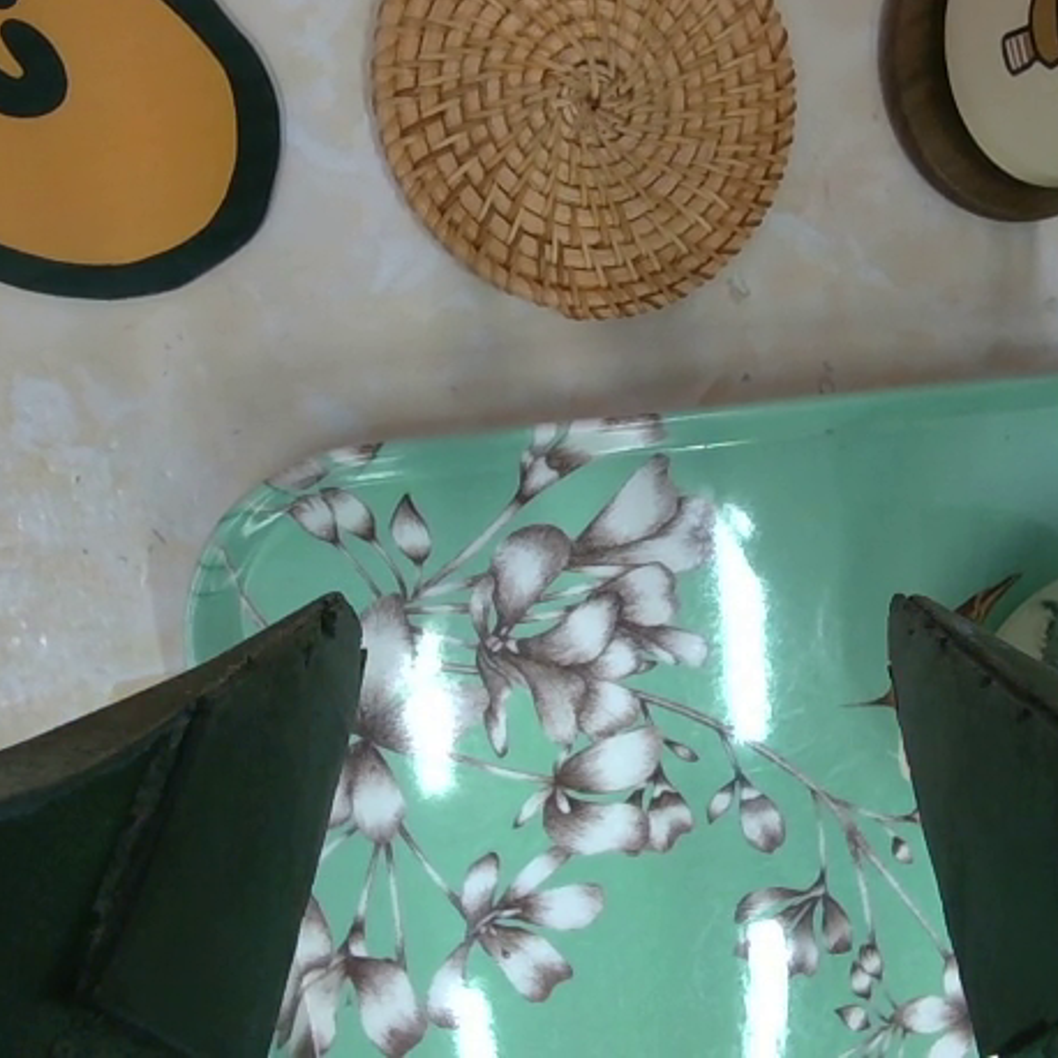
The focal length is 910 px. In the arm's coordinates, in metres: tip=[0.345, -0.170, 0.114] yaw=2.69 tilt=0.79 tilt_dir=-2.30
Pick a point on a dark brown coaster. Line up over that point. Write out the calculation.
Dark brown coaster: pixel (927, 123)
Where the gripper would land: (536, 536)
Gap right in the picture: about 0.109 m
Gap up in the picture: about 0.112 m
Picture right, in the arm's axes = (cos(yaw), sin(yaw)) = (cos(2.69), sin(2.69)) = (-0.900, 0.436)
Picture up, in the arm's axes = (-sin(yaw), cos(yaw)) = (-0.436, -0.900)
Move = gap right * picture right + gap up * picture up = 0.109 * (-0.900, 0.436) + 0.112 * (-0.436, -0.900) = (-0.147, -0.053) m
New position = tip + move = (0.345, -0.170) + (-0.147, -0.053) = (0.198, -0.223) m
Length of the move = sqrt((-0.147)^2 + (-0.053)^2) = 0.156 m
Lined up before moving (within 0.02 m)? 0.156 >= 0.02, so no
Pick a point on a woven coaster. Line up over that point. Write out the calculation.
Woven coaster: pixel (585, 105)
Where the gripper would land: (536, 536)
Gap right in the picture: about 0.013 m
Gap up in the picture: about 0.109 m
Picture right, in the arm's axes = (cos(yaw), sin(yaw)) = (cos(2.69), sin(2.69)) = (-0.900, 0.436)
Picture up, in the arm's axes = (-sin(yaw), cos(yaw)) = (-0.436, -0.900)
Move = gap right * picture right + gap up * picture up = 0.013 * (-0.900, 0.436) + 0.109 * (-0.436, -0.900) = (-0.059, -0.092) m
New position = tip + move = (0.345, -0.170) + (-0.059, -0.092) = (0.286, -0.262) m
Length of the move = sqrt((-0.059)^2 + (-0.092)^2) = 0.109 m
Lined up before moving (within 0.02 m)? 0.109 >= 0.02, so no
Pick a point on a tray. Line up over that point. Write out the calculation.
Tray: pixel (624, 821)
Where the gripper would land: (536, 536)
Gap right in the picture: about 0.026 m
Gap up in the picture: about -0.085 m
Picture right, in the arm's axes = (cos(yaw), sin(yaw)) = (cos(2.69), sin(2.69)) = (-0.900, 0.436)
Picture up, in the arm's axes = (-sin(yaw), cos(yaw)) = (-0.436, -0.900)
Move = gap right * picture right + gap up * picture up = 0.026 * (-0.900, 0.436) + (-0.085) * (-0.436, -0.900) = (0.014, 0.088) m
New position = tip + move = (0.345, -0.170) + (0.014, 0.088) = (0.359, -0.082) m
Length of the move = sqrt(0.014^2 + 0.088^2) = 0.089 m
Lined up before moving (within 0.02 m)? 0.089 >= 0.02, so no
